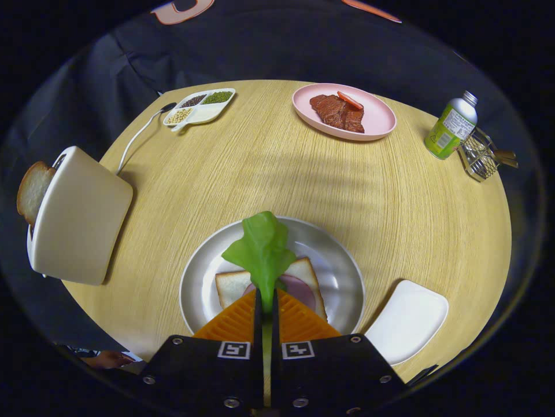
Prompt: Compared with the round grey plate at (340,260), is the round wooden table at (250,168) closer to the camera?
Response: No.

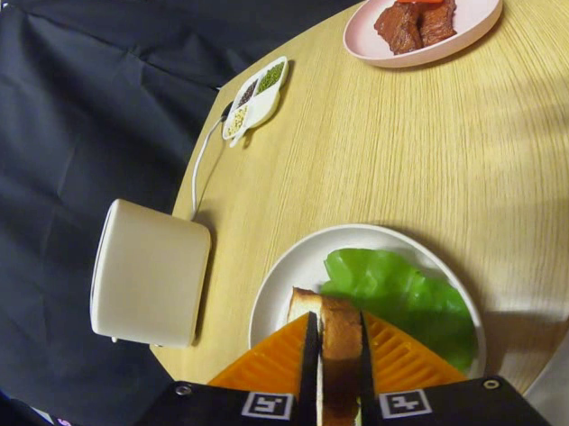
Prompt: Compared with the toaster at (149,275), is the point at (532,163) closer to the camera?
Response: Yes.

